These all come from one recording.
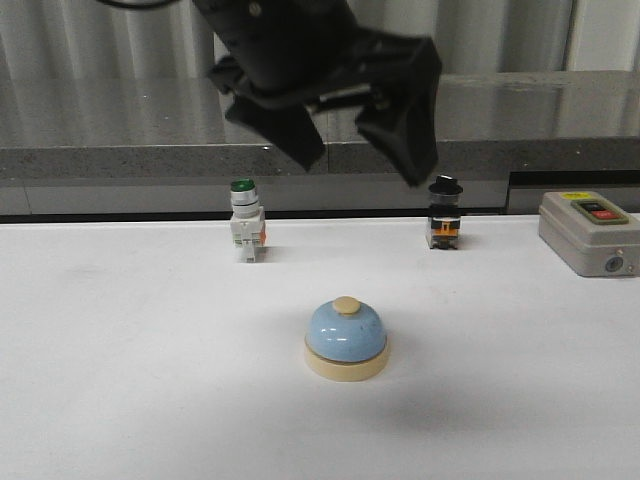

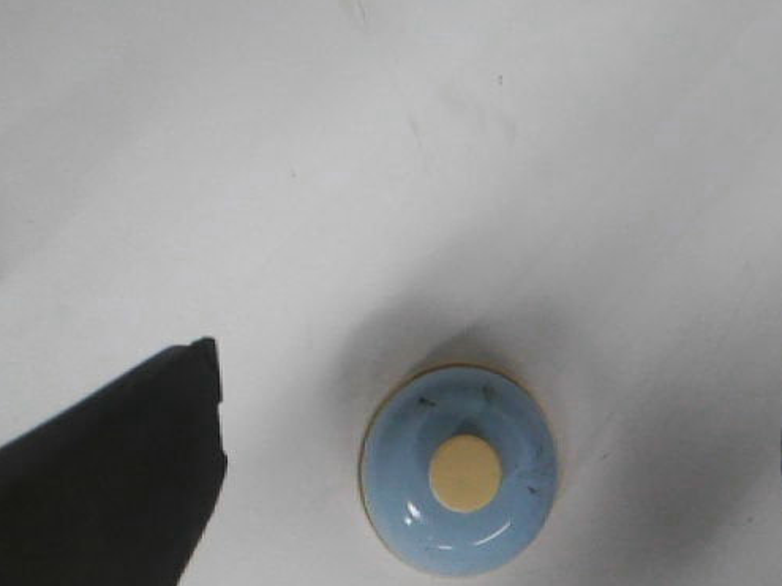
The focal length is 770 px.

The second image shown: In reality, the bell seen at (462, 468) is 6cm wide.
